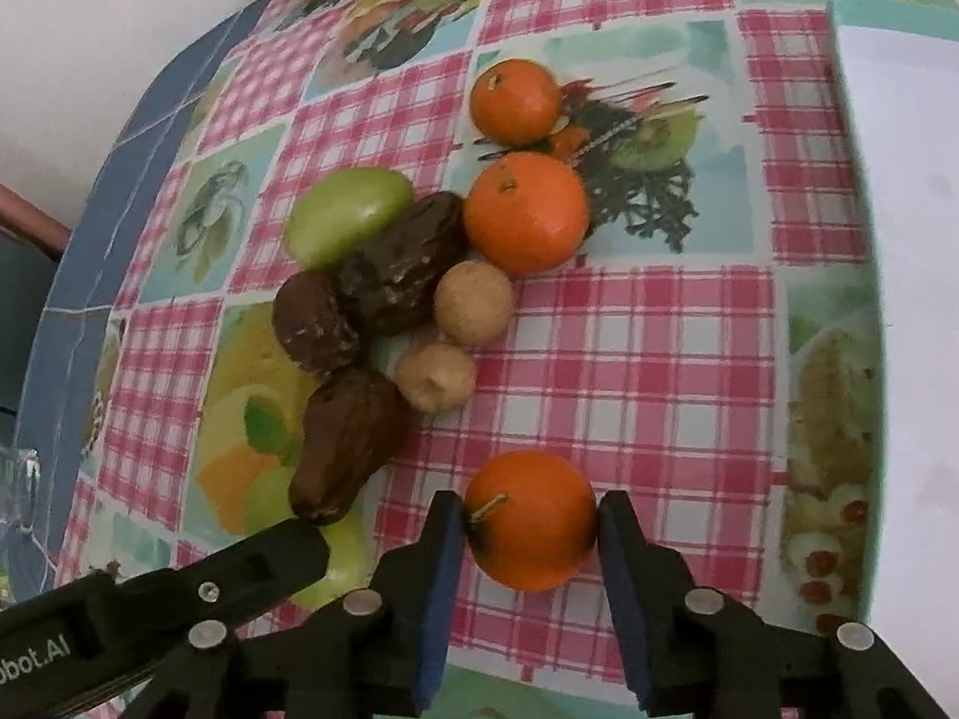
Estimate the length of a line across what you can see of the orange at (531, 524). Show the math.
Actual size ≈ 3.5 cm
Endpoints: (523, 450), (539, 590)
Size in the image = √((539 − 523)² + (590 − 450)²) = 141 px
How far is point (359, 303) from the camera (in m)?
0.158
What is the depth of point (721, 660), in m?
0.063
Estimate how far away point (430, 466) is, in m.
0.163
